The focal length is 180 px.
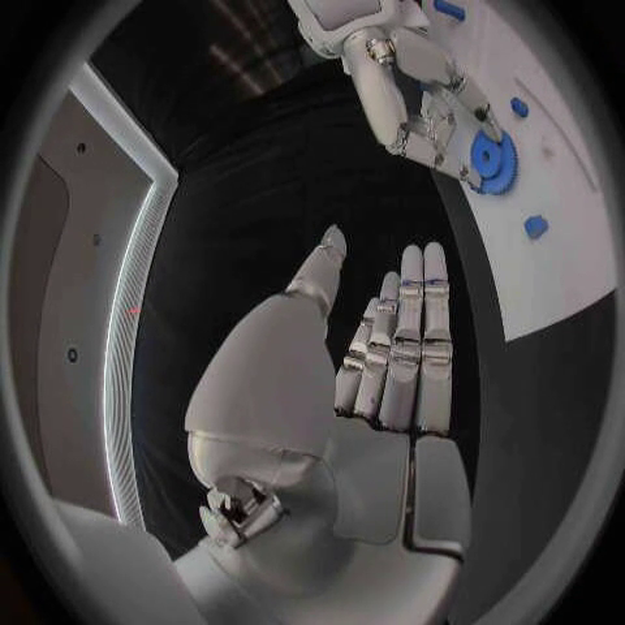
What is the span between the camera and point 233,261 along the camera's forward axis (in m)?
0.734

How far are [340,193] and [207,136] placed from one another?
115.9 centimetres

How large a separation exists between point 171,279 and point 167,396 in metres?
0.522

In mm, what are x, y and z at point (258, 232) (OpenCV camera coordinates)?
(-261, -296, 741)

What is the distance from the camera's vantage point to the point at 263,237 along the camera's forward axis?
28.69 inches

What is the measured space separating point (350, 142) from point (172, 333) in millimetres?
1226

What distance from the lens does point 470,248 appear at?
0.650ft

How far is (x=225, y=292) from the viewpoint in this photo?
0.706 m

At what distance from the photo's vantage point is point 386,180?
670mm

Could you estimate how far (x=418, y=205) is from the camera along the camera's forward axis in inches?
23.99

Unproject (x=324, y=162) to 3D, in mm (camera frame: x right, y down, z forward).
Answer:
(42, -612, 765)

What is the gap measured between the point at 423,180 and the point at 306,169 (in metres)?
0.563

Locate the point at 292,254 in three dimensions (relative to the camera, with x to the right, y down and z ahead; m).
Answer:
(-0.095, -0.189, 0.679)

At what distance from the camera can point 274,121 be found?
96.3 centimetres

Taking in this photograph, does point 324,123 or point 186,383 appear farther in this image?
point 324,123

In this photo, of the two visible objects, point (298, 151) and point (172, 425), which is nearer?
point (172, 425)

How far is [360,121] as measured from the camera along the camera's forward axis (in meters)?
0.798

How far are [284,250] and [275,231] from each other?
0.101m

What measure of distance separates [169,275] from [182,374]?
499 mm

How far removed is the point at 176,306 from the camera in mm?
754

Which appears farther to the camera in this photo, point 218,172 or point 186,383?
point 218,172
